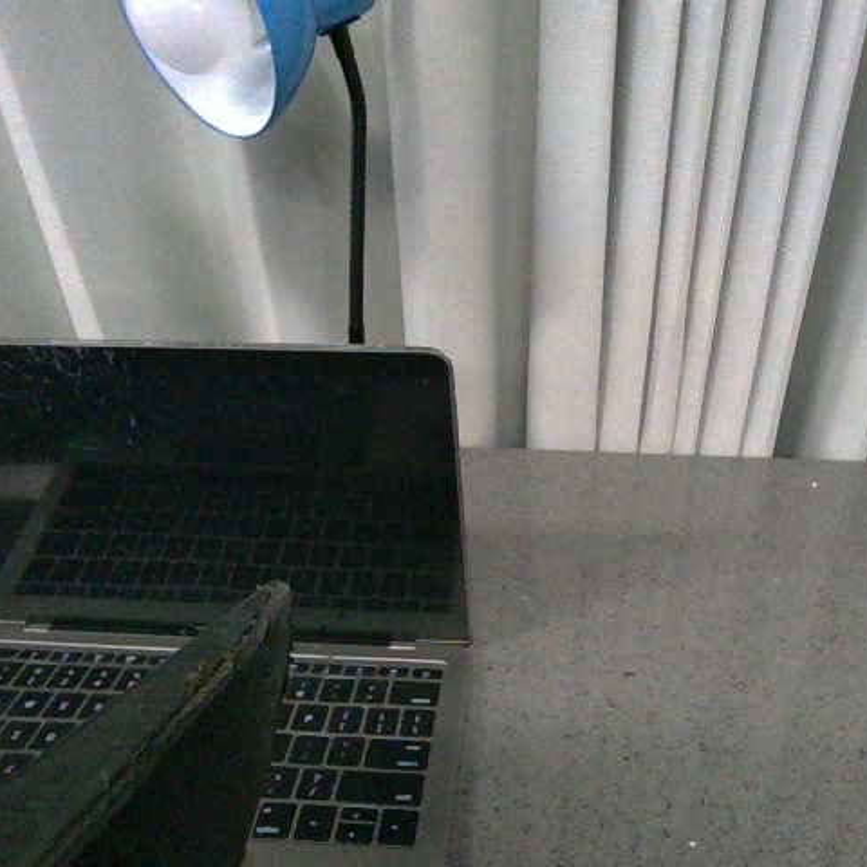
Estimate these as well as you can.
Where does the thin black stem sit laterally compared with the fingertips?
Lining my fingers up with the thin black stem takes a sideways move of 11.3 cm to the left.
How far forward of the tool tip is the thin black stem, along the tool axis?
The approach depth from the fingertips to the thin black stem is about 39.8 cm.
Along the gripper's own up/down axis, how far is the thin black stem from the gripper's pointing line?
In the gripper's frame, the thin black stem sits relative to its pointing line, up or down, at 6.7 cm up.
